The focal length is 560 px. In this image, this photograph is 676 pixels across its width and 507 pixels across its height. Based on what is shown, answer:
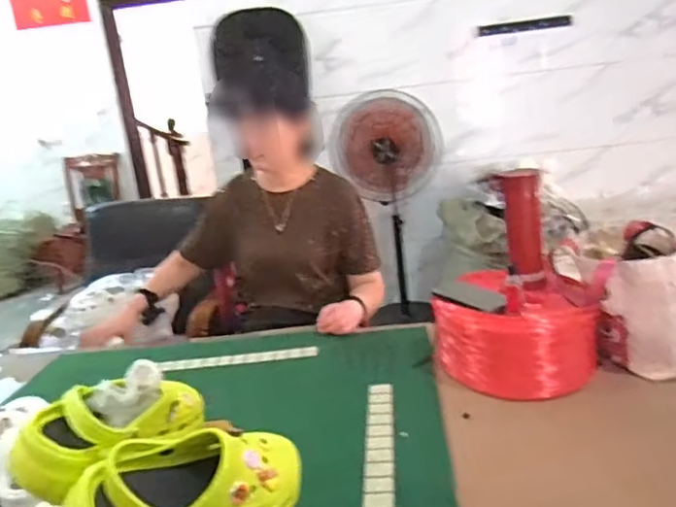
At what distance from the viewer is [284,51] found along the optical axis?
7.559 ft

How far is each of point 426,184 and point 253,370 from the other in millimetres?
1351

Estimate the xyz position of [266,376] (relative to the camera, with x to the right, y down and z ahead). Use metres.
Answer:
(-0.135, 0.232, 1.057)

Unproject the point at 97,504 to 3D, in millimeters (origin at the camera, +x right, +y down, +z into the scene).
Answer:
(-231, 242, 538)

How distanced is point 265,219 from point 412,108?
96.9 cm

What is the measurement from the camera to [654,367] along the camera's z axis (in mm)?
857

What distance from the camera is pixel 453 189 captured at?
219.4cm

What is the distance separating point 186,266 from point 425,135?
1.09 metres

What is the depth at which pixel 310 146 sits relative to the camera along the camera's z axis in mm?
1342

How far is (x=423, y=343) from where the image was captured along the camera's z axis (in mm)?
1060

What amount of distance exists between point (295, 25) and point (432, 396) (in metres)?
1.79

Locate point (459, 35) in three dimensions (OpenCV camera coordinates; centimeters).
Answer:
(52.0, -93.1, 238.8)

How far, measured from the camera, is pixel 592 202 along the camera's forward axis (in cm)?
230.4

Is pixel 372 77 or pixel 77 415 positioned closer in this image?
pixel 77 415

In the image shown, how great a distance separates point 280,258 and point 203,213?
0.846 feet

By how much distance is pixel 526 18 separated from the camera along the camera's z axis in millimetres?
2222

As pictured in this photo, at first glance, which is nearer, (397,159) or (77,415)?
(77,415)

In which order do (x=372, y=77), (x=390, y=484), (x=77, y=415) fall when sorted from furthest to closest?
1. (x=372, y=77)
2. (x=390, y=484)
3. (x=77, y=415)

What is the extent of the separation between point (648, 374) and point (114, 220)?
163.1 centimetres

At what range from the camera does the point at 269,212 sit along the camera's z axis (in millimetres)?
1370

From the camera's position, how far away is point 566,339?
0.86 metres

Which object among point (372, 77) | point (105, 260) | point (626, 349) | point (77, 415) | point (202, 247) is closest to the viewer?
point (77, 415)
